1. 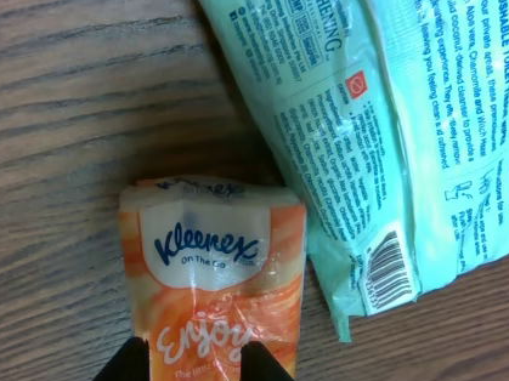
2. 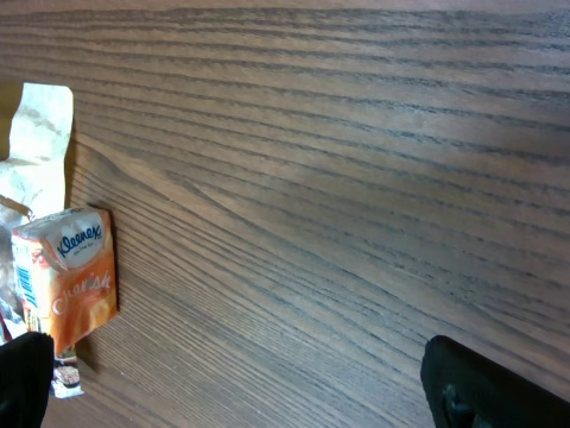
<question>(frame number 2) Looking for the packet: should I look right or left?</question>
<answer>left</answer>
